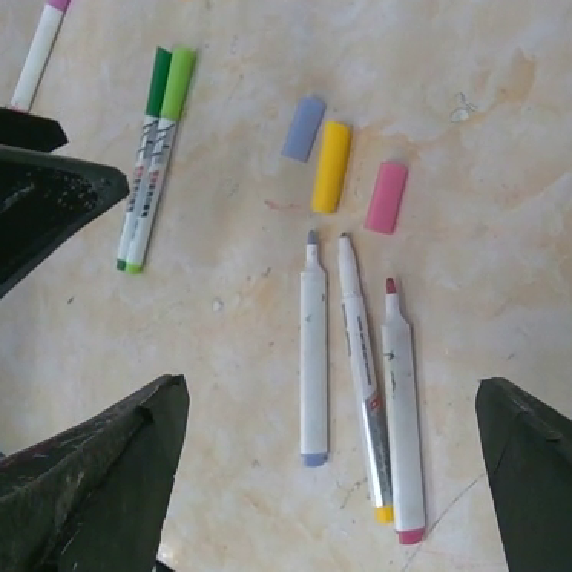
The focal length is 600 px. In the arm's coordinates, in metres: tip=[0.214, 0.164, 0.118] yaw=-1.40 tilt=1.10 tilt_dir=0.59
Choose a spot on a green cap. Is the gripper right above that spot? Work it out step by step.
Green cap: at (184, 57)
Going straight down, the gripper lands at: (510, 374)
Error right in the image ≈ -0.190 m
Error up in the image ≈ 0.180 m
Image right, in the arm's axes = (cos(yaw), sin(yaw)) = (cos(-1.40), sin(-1.40)) = (0.170, -0.985)
Image up, in the arm's axes = (-sin(yaw), cos(yaw)) = (0.985, 0.170)
Move = error right × image right + error up × image up = -0.190 × (0.170, -0.985) + 0.180 × (0.985, 0.170) = (0.145, 0.218) m
Target = tip + move = (0.214, 0.164) + (0.145, 0.218) = (0.359, 0.382) m
Length of the move = √(0.145² + 0.218²) = 0.262 m
Lined up (within 0.02 m)? 0.262 ≥ 0.02, so no
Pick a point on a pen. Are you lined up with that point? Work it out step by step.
Pen: at (355, 313)
Going straight down, the gripper lands at: (510, 374)
Error right in the image ≈ -0.070 m
Error up in the image ≈ 0.026 m
Image right, in the arm's axes = (cos(yaw), sin(yaw)) = (cos(-1.40), sin(-1.40)) = (0.170, -0.985)
Image up, in the arm's axes = (-sin(yaw), cos(yaw)) = (0.985, 0.170)
Move = error right × image right + error up × image up = -0.070 × (0.170, -0.985) + 0.026 × (0.985, 0.170) = (0.014, 0.073) m
Target = tip + move = (0.214, 0.164) + (0.014, 0.073) = (0.228, 0.237) m
Length of the move = √(0.014² + 0.073²) = 0.074 m
Lined up (within 0.02 m)? 0.074 ≥ 0.02, so no
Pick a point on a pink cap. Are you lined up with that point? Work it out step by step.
Pink cap: at (388, 190)
Going straight down, the gripper lands at: (510, 374)
Error right in the image ≈ -0.050 m
Error up in the image ≈ 0.079 m
Image right, in the arm's axes = (cos(yaw), sin(yaw)) = (cos(-1.40), sin(-1.40)) = (0.170, -0.985)
Image up, in the arm's axes = (-sin(yaw), cos(yaw)) = (0.985, 0.170)
Move = error right × image right + error up × image up = -0.050 × (0.170, -0.985) + 0.079 × (0.985, 0.170) = (0.069, 0.063) m
Target = tip + move = (0.214, 0.164) + (0.069, 0.063) = (0.283, 0.227) m
Length of the move = √(0.069² + 0.063²) = 0.093 m
Lined up (within 0.02 m)? 0.093 ≥ 0.02, so no
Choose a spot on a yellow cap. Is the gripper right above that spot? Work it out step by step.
Yellow cap: at (335, 154)
Going straight down, the gripper lands at: (510, 374)
Error right in the image ≈ -0.076 m
Error up in the image ≈ 0.099 m
Image right, in the arm's axes = (cos(yaw), sin(yaw)) = (cos(-1.40), sin(-1.40)) = (0.170, -0.985)
Image up, in the arm's axes = (-sin(yaw), cos(yaw)) = (0.985, 0.170)
Move = error right × image right + error up × image up = -0.076 × (0.170, -0.985) + 0.099 × (0.985, 0.170) = (0.085, 0.092) m
Target = tip + move = (0.214, 0.164) + (0.085, 0.092) = (0.299, 0.256) m
Length of the move = √(0.085² + 0.092²) = 0.125 m
Lined up (within 0.02 m)? 0.125 ≥ 0.02, so no
